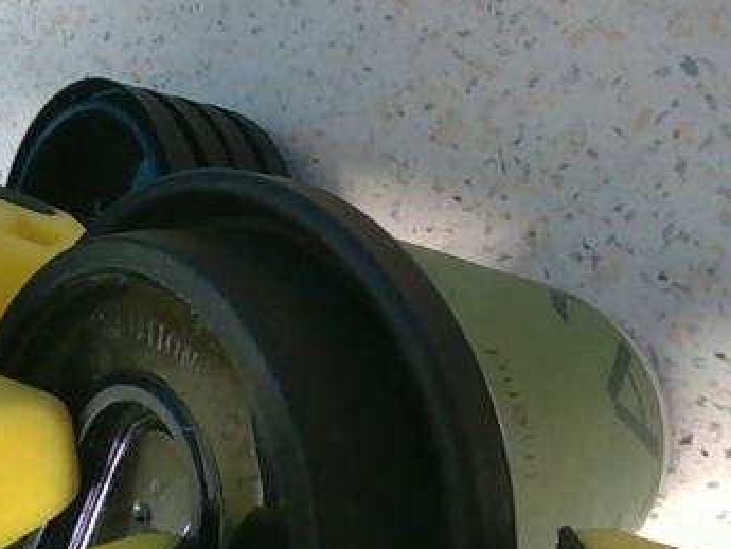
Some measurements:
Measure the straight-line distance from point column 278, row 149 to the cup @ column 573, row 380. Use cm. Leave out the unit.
14.4
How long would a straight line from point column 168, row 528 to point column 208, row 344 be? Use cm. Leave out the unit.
2.5
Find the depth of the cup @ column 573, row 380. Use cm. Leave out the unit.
13.3
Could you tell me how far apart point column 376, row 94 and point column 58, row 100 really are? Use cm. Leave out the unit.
8.8
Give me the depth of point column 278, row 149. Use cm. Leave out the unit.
25.2
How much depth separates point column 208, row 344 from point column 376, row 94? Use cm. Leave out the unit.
13.7
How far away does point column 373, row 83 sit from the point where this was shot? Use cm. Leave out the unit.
23.1
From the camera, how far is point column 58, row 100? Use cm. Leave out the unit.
22.7
